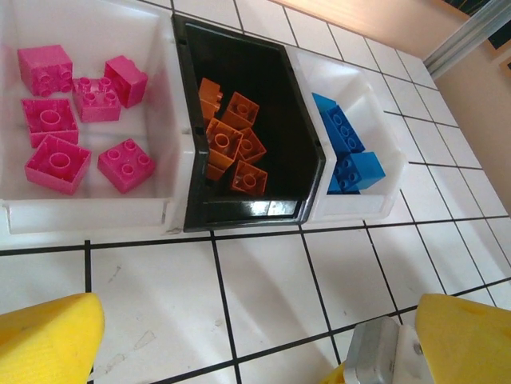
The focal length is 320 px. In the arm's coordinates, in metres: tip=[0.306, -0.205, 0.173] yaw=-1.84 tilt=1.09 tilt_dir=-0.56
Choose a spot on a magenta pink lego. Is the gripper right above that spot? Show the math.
Magenta pink lego: at (45, 66)
Where the gripper would land: (142, 352)
Error right in the image ≈ -0.117 m
Error up in the image ≈ 0.190 m
Image right, in the arm's axes = (cos(yaw), sin(yaw)) = (cos(-1.84), sin(-1.84)) = (-0.266, -0.964)
Image up, in the arm's axes = (-sin(yaw), cos(yaw)) = (0.964, -0.266)
Move = error right × image right + error up × image up = -0.117 × (-0.266, -0.964) + 0.190 × (0.964, -0.266) = (0.214, 0.062) m
New position = tip + move = (0.306, -0.205) + (0.214, 0.062) = (0.520, -0.143) m
Distance to move = √(0.214² + 0.062²) = 0.223 m
Lined up (within 0.02 m)? 0.223 ≥ 0.02, so no
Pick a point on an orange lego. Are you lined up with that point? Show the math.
Orange lego: at (240, 114)
Where the gripper would land: (142, 352)
Error right in the image ≈ 0.054 m
Error up in the image ≈ 0.228 m
Image right, in the arm's axes = (cos(yaw), sin(yaw)) = (cos(-1.84), sin(-1.84)) = (-0.266, -0.964)
Image up, in the arm's axes = (-sin(yaw), cos(yaw)) = (0.964, -0.266)
Move = error right × image right + error up × image up = 0.054 × (-0.266, -0.964) + 0.228 × (0.964, -0.266) = (0.205, -0.113) m
New position = tip + move = (0.306, -0.205) + (0.205, -0.113) = (0.511, -0.318) m
Distance to move = √(0.205² + (-0.113)²) = 0.234 m
Lined up (within 0.02 m)? 0.234 ≥ 0.02, so no
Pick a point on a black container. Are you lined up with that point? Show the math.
Black container: at (249, 66)
Where the gripper would land: (142, 352)
Error right in the image ≈ 0.048 m
Error up in the image ≈ 0.265 m
Image right, in the arm's axes = (cos(yaw), sin(yaw)) = (cos(-1.84), sin(-1.84)) = (-0.266, -0.964)
Image up, in the arm's axes = (-sin(yaw), cos(yaw)) = (0.964, -0.266)
Move = error right × image right + error up × image up = 0.048 × (-0.266, -0.964) + 0.265 × (0.964, -0.266) = (0.243, -0.117) m
New position = tip + move = (0.306, -0.205) + (0.243, -0.117) = (0.549, -0.322) m
Distance to move = √(0.243² + (-0.117)²) = 0.270 m
Lined up (within 0.02 m)? 0.270 ≥ 0.02, so no
